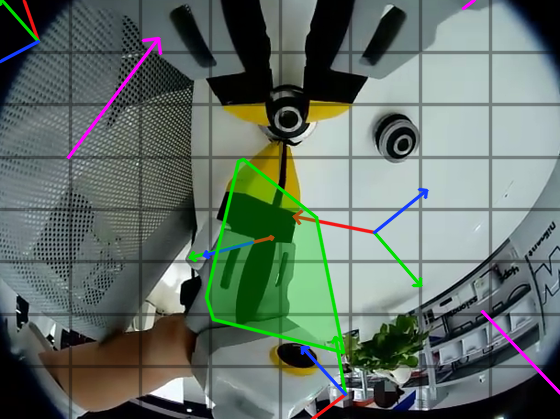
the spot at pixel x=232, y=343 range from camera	8.1 centimetres.
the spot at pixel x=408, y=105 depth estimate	12.6 centimetres.
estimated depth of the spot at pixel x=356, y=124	14.4 centimetres.
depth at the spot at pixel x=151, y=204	16.3 centimetres.
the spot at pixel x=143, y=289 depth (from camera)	16.4 centimetres.
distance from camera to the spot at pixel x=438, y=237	28.8 centimetres.
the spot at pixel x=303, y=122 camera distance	12.8 centimetres.
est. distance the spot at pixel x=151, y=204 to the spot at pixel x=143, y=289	9.7 centimetres.
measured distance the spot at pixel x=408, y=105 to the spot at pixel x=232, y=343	21.8 centimetres.
